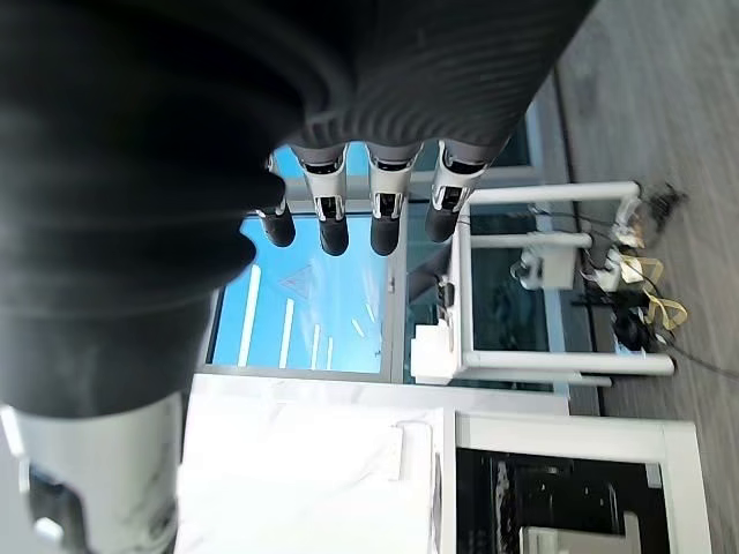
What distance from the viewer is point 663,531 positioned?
1.025 meters

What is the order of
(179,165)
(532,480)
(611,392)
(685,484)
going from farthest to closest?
(611,392) → (685,484) → (532,480) → (179,165)

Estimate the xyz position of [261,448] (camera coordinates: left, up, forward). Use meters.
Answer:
(0.442, -0.738, 1.770)

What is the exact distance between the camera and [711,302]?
41.23 inches

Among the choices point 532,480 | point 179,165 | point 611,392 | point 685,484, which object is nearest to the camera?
point 179,165

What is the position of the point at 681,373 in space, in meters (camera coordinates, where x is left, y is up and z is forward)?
(-1.061, -0.246, 1.163)

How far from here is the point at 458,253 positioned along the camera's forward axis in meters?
1.388

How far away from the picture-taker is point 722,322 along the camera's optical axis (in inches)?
39.79

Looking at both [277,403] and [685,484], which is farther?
[277,403]

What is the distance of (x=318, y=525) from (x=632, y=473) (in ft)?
4.052

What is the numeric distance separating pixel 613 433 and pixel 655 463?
5.26 inches

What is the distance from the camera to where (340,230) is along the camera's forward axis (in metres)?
0.173

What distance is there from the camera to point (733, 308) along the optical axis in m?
0.974

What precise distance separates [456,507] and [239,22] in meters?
1.307

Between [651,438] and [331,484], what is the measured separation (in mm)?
1237

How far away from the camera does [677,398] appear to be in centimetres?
118.6

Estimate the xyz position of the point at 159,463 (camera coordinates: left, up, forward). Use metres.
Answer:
(0.034, -0.029, 0.064)

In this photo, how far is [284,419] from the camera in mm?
1799

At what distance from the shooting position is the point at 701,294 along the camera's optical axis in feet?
3.564

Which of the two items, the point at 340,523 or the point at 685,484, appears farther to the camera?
the point at 340,523

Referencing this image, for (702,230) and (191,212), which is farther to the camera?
(702,230)

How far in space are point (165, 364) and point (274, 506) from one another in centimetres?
190.5

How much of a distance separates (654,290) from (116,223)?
165.7cm
